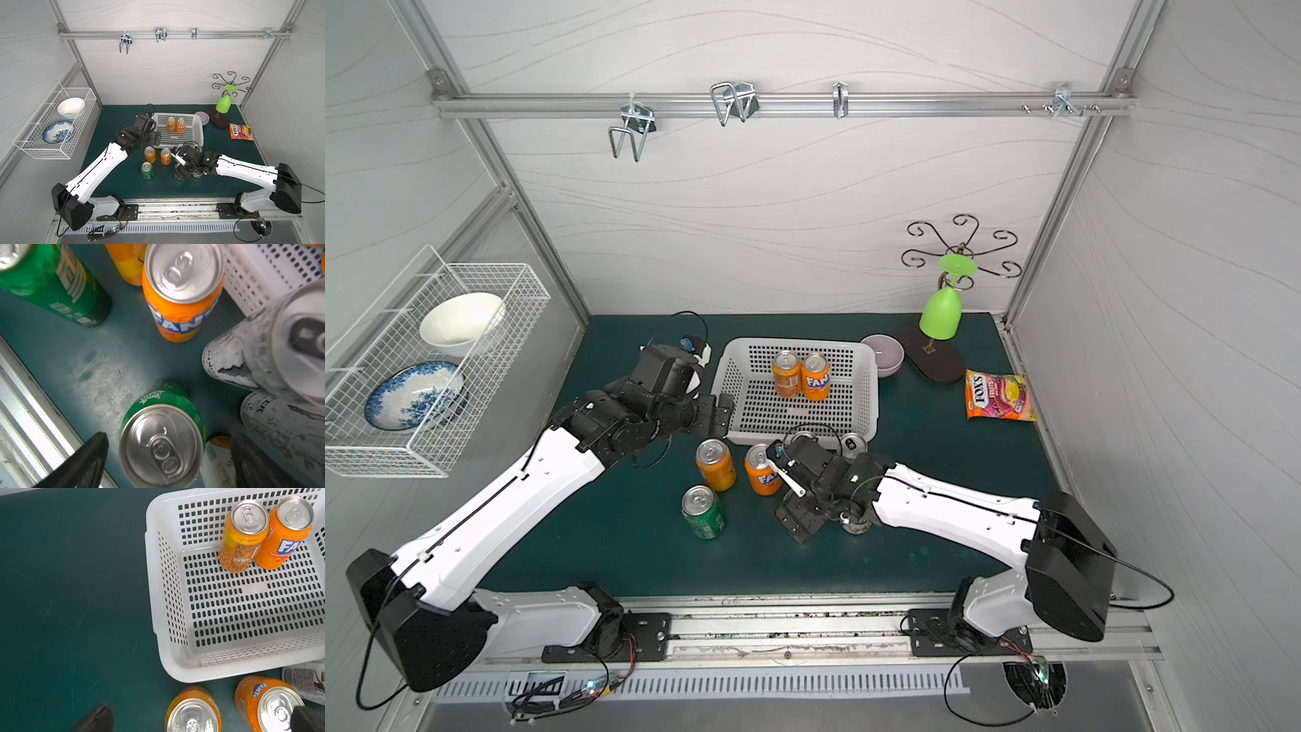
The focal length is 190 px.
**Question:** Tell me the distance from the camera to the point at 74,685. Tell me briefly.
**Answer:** The point at 74,685 sits 35.6 centimetres from the camera.

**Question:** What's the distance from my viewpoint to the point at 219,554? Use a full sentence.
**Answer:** The camera sees the point at 219,554 at a depth of 33.7 centimetres.

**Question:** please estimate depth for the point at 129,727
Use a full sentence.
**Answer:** The point at 129,727 appears at a camera distance of 31.9 centimetres.

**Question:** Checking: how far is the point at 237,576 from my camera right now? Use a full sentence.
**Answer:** From the lens, the point at 237,576 is about 34.5 centimetres away.

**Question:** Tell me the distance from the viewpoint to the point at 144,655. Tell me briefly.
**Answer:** The depth of the point at 144,655 is 34.5 centimetres.

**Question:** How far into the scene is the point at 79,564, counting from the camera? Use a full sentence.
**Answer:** The distance between the camera and the point at 79,564 comes out to 41.9 centimetres.

